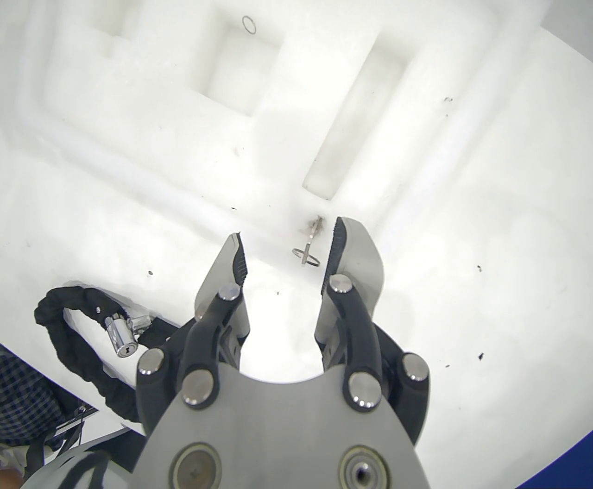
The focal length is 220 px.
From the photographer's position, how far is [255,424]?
0.05 m

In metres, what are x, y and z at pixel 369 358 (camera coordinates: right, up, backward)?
(0.024, -0.037, -0.063)

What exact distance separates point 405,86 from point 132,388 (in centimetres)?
43.6

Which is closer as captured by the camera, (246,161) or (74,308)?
(246,161)

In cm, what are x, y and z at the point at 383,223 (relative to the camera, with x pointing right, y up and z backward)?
(6.3, 0.7, -14.3)

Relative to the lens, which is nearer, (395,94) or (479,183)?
(395,94)

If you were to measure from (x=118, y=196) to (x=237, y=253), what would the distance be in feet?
0.58

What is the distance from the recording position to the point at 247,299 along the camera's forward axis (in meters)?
0.22

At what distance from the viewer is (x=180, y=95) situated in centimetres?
14.5

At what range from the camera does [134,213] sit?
0.21 metres

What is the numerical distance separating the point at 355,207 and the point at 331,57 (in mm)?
92

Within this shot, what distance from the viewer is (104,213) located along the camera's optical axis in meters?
0.21

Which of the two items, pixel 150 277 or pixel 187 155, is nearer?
pixel 187 155

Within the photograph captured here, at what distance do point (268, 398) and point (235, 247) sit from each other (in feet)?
0.21

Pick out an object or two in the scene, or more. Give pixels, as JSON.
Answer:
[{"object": "key", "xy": [307, 253]}]

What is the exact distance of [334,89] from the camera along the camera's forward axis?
13.2cm

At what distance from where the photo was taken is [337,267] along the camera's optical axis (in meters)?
0.09

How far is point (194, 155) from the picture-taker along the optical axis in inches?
6.13
